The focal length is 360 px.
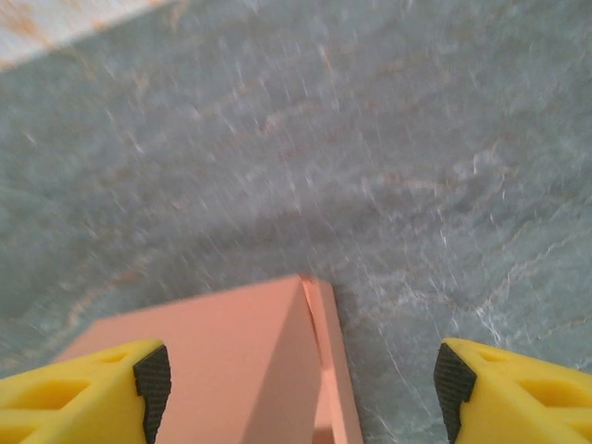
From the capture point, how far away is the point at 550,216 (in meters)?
0.190

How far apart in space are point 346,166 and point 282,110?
0.219 feet

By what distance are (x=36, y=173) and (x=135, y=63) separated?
142 millimetres

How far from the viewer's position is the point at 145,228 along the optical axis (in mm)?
281

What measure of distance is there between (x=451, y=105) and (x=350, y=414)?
0.614 feet

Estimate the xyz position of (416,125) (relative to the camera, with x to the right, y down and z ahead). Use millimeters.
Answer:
(73, -58, 225)

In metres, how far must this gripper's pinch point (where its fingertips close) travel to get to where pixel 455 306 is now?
0.134

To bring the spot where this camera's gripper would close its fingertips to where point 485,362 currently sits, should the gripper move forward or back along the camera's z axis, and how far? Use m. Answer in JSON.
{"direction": "back", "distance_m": 0.018}

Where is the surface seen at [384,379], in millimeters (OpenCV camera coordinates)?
(47, 90, 200)

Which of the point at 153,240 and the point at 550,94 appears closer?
the point at 550,94

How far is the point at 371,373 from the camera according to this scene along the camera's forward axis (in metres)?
0.203

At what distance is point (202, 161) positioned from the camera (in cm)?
27.7

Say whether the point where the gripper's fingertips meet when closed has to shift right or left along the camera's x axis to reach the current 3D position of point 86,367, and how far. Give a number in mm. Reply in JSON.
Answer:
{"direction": "left", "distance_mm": 44}

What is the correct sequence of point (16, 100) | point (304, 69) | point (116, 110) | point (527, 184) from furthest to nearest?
1. point (16, 100)
2. point (116, 110)
3. point (304, 69)
4. point (527, 184)

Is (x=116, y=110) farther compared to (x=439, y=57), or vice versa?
(x=116, y=110)

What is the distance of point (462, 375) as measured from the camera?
0.079 m

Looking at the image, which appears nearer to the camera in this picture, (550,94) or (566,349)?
(566,349)

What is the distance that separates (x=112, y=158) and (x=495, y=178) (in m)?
0.294

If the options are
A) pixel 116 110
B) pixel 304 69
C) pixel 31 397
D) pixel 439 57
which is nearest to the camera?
pixel 31 397

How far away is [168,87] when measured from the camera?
1.003 ft

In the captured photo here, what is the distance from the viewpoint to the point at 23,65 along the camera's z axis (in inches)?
15.30

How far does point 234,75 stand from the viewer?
28.4 centimetres

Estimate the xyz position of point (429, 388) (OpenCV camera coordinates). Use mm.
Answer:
(69, 90, 192)

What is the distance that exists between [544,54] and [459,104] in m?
0.053

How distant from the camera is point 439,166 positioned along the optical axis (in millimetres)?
215

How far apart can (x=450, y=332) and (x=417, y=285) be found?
0.030 m

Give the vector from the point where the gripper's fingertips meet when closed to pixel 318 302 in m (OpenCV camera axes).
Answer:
(0.010, 0.009, 0.097)
